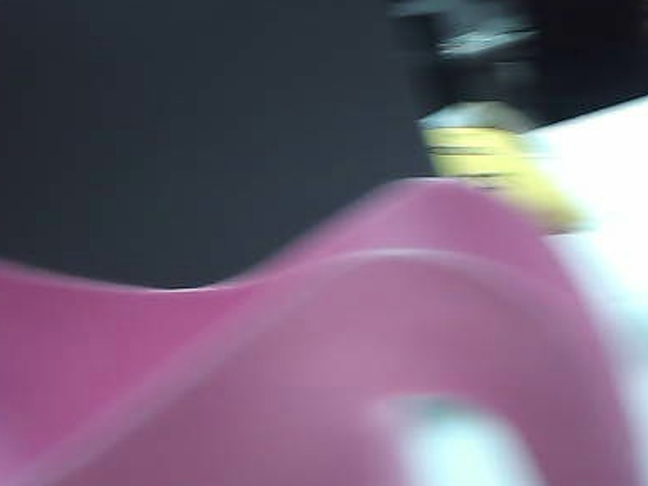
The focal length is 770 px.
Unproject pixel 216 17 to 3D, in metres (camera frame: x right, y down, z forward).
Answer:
(-0.073, -0.154, 0.532)

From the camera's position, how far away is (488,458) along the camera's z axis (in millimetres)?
443

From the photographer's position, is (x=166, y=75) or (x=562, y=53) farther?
(x=562, y=53)

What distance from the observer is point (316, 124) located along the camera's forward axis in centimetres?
54.8

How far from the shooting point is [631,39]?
310.2cm

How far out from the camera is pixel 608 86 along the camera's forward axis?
10.441ft

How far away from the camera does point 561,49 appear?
317.8 centimetres

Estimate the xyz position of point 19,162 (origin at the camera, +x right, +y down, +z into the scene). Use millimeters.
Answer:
(-216, -57, 562)

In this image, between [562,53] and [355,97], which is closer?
[355,97]

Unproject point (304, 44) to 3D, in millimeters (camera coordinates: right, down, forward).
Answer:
(-13, -137, 535)

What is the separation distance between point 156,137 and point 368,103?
153 millimetres

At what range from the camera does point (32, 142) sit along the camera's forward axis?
0.56 meters

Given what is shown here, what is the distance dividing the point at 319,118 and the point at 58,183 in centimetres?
19.3

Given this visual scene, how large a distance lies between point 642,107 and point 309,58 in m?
0.87

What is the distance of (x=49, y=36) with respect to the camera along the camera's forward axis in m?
0.54

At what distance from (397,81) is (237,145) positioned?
0.12 m

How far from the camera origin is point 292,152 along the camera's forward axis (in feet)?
1.82

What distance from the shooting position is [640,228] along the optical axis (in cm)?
71.9

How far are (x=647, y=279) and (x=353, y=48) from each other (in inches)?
11.81

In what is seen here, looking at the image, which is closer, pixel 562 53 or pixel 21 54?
pixel 21 54

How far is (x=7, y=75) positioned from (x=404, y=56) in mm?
274
